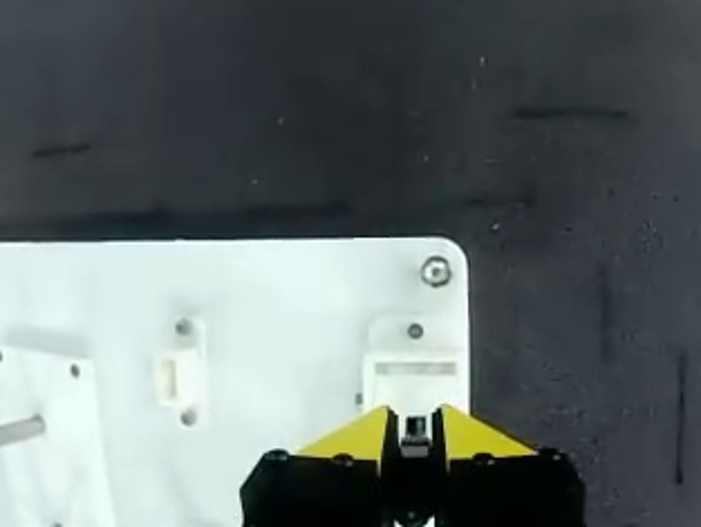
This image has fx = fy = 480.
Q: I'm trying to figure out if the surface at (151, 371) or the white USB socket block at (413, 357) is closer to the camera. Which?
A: the white USB socket block at (413, 357)
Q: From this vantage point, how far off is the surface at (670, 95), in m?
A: 0.15 m
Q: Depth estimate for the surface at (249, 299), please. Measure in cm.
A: 16 cm
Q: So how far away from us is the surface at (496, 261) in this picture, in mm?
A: 154 mm
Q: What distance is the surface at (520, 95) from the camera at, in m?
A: 0.16 m
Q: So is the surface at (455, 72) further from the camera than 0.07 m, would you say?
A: yes
